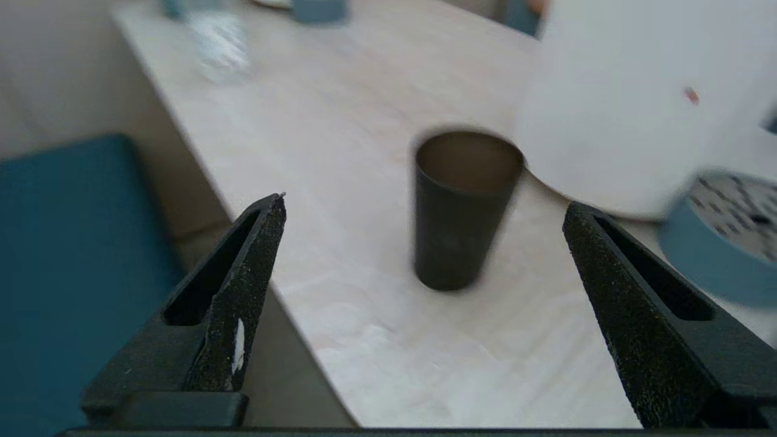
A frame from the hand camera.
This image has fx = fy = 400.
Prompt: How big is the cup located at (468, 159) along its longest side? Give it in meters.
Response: 0.124m

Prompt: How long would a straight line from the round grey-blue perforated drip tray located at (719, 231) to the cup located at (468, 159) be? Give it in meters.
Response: 0.220m

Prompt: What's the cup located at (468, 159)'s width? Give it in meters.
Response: 0.062m

